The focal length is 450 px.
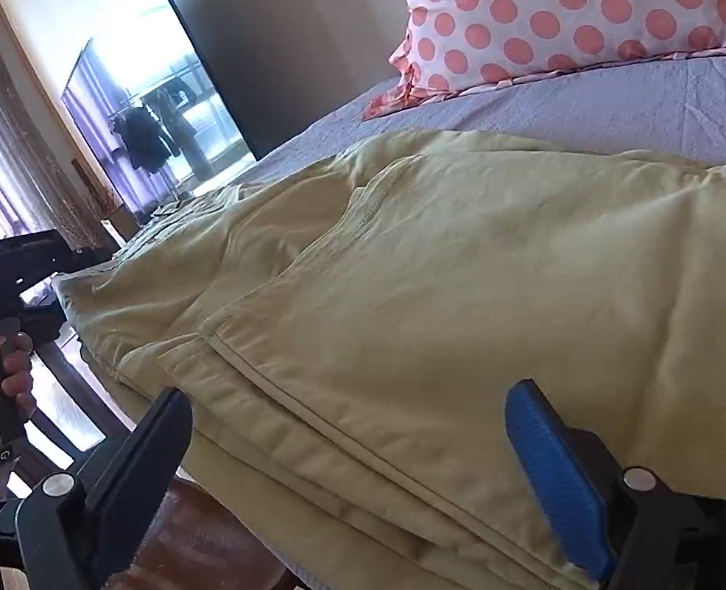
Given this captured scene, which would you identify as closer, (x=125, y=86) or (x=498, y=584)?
(x=498, y=584)

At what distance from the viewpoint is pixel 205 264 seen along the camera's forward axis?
1.007 ft

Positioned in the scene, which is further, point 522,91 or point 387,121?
point 387,121

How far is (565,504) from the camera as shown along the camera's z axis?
0.258 ft

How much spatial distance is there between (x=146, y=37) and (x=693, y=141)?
104.0 centimetres

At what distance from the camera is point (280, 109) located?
99.4cm

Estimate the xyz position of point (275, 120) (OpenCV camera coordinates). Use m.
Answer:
(-0.212, -0.424, 1.033)

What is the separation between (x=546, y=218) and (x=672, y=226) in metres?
0.059

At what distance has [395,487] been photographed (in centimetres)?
12.0

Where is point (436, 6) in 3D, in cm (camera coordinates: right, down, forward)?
(8.2, -31.1, 41.6)

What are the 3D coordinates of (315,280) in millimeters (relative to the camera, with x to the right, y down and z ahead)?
(-24, -7, 230)

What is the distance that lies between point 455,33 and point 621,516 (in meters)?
0.466

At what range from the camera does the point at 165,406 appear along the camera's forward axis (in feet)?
0.327

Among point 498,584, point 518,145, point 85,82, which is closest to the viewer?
point 498,584

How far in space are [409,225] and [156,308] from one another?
0.592ft

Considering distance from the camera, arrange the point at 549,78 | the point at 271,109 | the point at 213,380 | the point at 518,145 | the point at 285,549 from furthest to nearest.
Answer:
the point at 271,109 → the point at 549,78 → the point at 518,145 → the point at 213,380 → the point at 285,549

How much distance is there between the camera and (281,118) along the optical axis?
1.017m

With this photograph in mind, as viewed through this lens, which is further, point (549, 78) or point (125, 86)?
point (125, 86)

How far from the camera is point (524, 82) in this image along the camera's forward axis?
38.9 centimetres

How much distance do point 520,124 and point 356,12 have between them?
536 mm

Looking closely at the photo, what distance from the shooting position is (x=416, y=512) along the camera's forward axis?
4.38 inches

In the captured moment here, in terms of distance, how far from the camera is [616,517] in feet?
0.220

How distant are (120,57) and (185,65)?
33.3 centimetres
